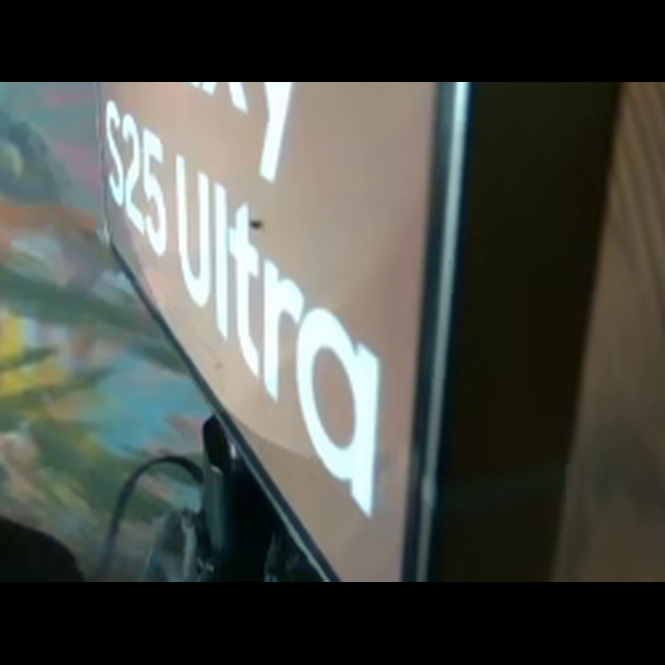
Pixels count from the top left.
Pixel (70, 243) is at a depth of 95.9 cm.
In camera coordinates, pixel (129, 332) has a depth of 109.0 cm.
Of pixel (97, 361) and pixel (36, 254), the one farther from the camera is pixel (97, 361).
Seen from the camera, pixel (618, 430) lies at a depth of 30.5 cm.
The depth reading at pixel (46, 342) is 110.6 cm.
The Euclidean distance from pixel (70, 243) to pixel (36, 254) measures 5.0 cm.
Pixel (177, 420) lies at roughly 124.5 cm from the camera.
